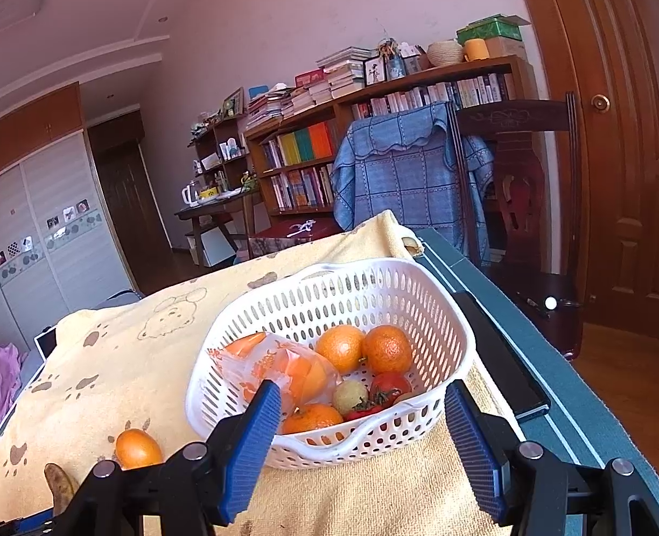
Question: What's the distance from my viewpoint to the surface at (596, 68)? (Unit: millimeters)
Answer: 720 millimeters

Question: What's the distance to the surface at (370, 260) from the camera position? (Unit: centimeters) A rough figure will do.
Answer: 27 centimeters

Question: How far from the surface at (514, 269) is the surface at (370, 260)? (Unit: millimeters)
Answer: 852 millimeters

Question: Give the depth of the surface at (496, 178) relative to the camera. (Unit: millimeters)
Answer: 894 millimeters

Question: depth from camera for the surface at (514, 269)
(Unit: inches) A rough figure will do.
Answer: 36 inches

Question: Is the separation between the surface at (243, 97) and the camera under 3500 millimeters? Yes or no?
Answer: yes

